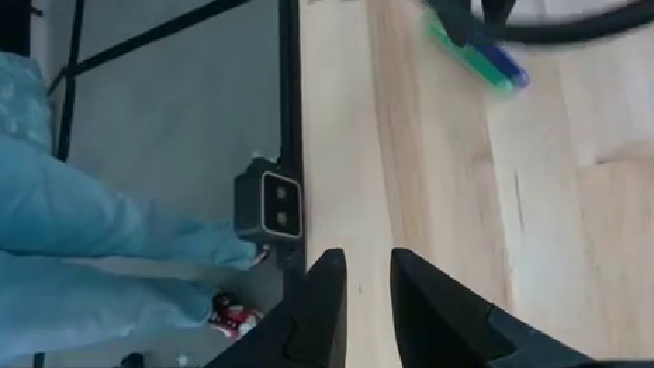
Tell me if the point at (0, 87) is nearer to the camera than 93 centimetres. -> no
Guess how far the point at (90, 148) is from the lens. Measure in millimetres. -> roughly 1900 millimetres
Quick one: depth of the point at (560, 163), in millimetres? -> roughly 271 millimetres
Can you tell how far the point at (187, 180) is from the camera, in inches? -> roughly 61.9 inches
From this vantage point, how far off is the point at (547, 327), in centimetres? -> roughly 25.3 centimetres
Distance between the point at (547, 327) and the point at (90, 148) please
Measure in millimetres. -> roughly 1992 millimetres
